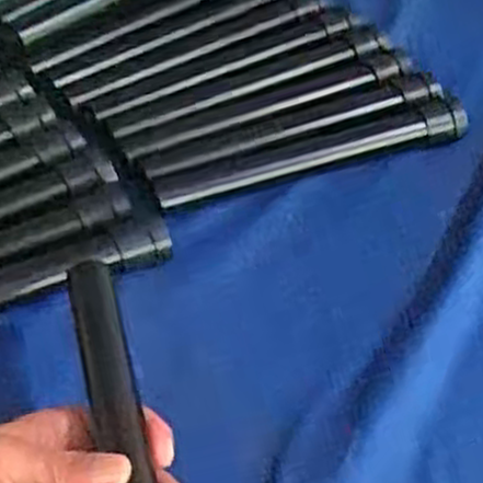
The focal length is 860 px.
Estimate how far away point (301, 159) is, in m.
0.621
